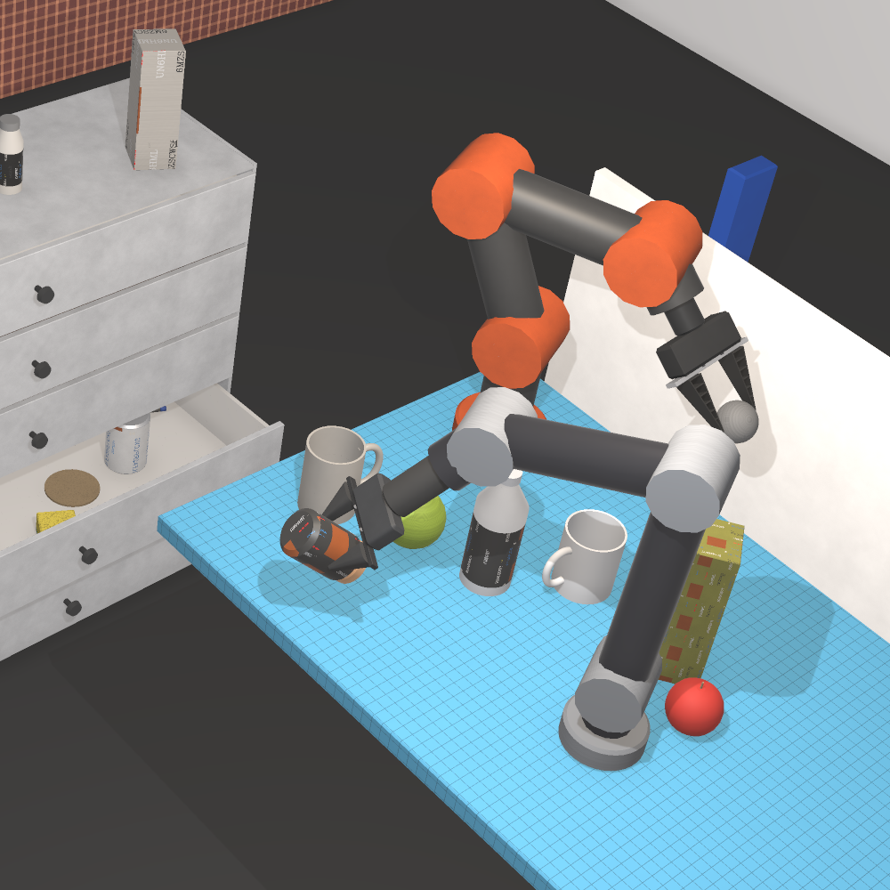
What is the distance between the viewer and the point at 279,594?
2.430 metres

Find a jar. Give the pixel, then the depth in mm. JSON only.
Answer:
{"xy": [319, 544], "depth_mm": 2271}

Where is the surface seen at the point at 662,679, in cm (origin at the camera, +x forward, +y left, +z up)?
(242.0, -26.8, -28.9)

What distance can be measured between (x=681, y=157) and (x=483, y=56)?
2.043 feet

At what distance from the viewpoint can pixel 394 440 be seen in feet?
8.857

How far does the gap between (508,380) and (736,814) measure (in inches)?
26.17

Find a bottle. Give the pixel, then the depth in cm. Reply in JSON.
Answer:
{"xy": [495, 538], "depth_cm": 242.7}

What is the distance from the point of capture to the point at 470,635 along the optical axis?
243.0 cm

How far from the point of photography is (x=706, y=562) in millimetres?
2295

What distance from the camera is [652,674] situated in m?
2.257

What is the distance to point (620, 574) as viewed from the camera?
2.562 m

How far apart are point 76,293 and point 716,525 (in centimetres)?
118.7

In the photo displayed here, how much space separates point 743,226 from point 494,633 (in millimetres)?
1485

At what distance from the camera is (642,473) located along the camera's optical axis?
2.073 metres

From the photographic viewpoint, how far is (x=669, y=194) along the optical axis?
476.4 cm

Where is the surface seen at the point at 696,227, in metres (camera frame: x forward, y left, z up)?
(2.534, -0.324, 0.281)

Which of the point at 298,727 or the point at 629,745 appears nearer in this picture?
the point at 629,745

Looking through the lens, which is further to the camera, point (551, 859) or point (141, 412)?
point (141, 412)

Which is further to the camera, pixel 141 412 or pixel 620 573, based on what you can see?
pixel 141 412
